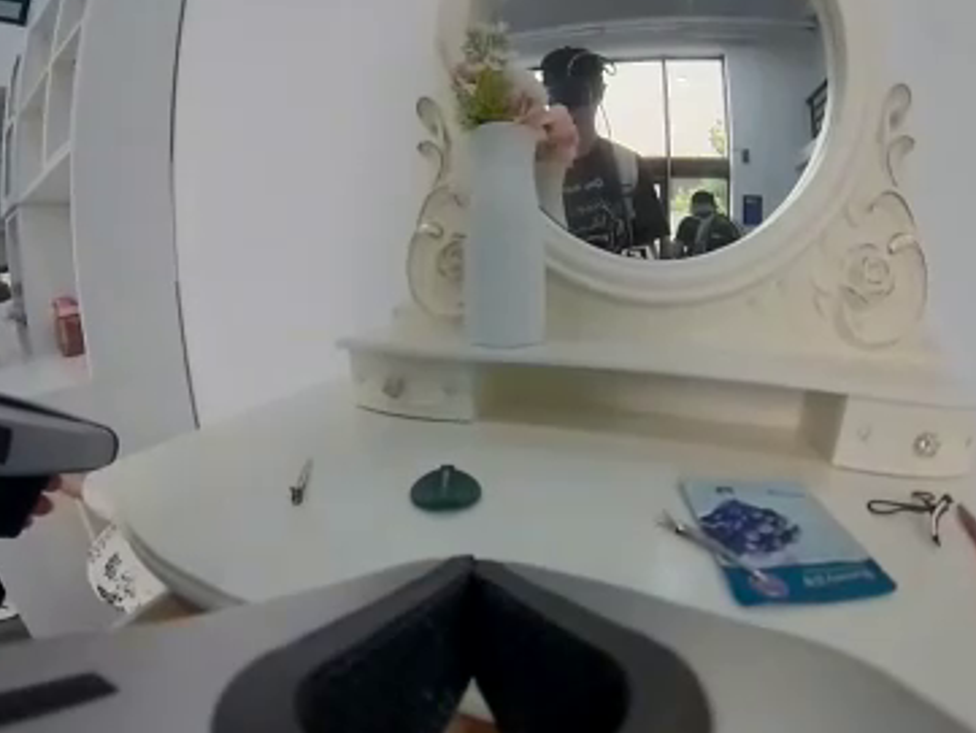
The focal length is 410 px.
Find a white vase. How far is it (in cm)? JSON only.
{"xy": [506, 236], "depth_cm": 41.3}
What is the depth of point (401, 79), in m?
0.531
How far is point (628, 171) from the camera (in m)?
0.463
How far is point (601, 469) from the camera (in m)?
0.355
